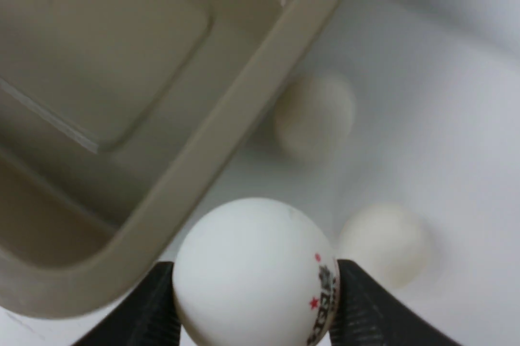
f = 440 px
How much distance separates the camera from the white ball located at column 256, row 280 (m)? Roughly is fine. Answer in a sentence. The white ball located at column 256, row 280 sits 0.09 metres from the camera.
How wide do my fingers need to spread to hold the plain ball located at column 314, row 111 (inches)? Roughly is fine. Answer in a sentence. For the plain ball located at column 314, row 111, the width is 2 inches.
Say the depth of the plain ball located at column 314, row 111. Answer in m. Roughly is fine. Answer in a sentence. The camera sees the plain ball located at column 314, row 111 at a depth of 0.24 metres.
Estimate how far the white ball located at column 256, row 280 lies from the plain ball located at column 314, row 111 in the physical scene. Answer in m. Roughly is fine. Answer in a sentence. The plain ball located at column 314, row 111 and the white ball located at column 256, row 280 sit about 0.17 metres from each other.
